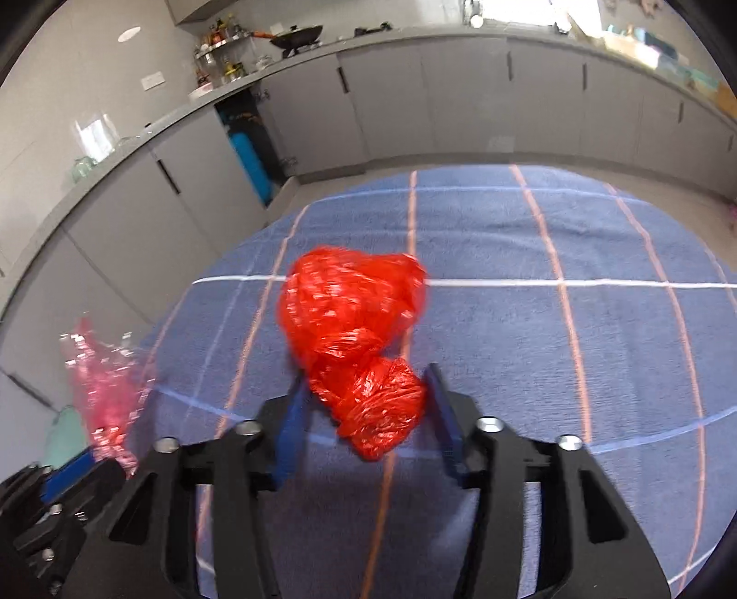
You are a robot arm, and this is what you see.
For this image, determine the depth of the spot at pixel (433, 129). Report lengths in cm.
about 124 cm

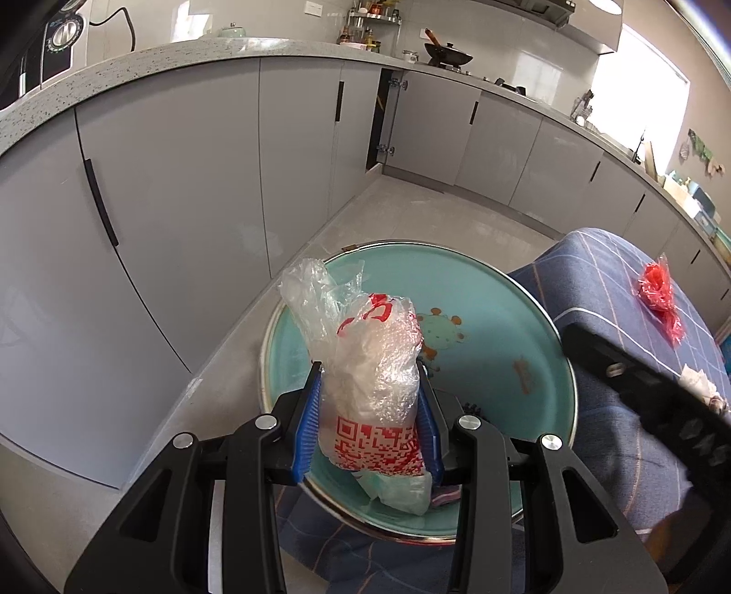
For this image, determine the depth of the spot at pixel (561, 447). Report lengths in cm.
about 6 cm

